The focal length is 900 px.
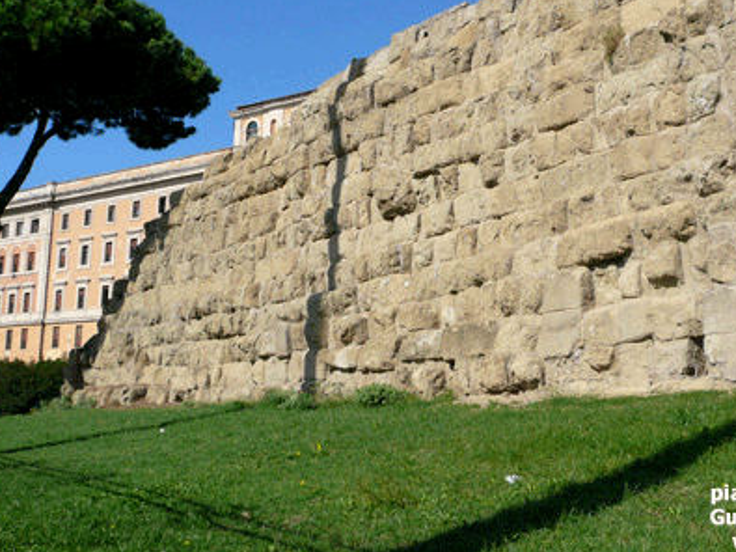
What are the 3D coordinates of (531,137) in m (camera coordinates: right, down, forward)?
(1.60, -1.36, 8.66)

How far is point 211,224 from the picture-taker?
14.9 m

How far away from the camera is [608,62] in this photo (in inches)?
315

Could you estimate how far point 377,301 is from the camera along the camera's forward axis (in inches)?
409

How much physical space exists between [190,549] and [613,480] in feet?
7.07

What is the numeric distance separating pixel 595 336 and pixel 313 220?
5.15 m

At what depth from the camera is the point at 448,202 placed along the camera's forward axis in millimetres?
9605

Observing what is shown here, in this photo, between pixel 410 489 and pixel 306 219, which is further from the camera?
pixel 306 219

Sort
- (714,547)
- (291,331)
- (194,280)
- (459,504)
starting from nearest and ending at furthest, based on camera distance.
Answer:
(714,547)
(459,504)
(291,331)
(194,280)

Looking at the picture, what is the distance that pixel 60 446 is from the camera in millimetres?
9667

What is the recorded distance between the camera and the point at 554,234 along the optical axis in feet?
27.0

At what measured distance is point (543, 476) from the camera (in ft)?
16.5

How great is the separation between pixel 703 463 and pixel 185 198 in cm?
1257

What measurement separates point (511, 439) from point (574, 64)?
13.0 feet

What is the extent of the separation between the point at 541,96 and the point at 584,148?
0.85 m

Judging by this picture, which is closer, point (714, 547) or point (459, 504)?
point (714, 547)

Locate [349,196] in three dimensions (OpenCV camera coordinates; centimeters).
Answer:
(-23, -99, 1125)

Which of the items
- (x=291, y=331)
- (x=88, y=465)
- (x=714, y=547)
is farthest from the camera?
(x=291, y=331)

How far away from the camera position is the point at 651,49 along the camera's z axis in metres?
7.59

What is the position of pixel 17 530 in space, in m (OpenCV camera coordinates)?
(-1.86, 1.35, 5.03)

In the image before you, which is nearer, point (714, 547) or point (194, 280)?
point (714, 547)

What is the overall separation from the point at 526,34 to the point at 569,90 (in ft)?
3.42

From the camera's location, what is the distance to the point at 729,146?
6802 millimetres
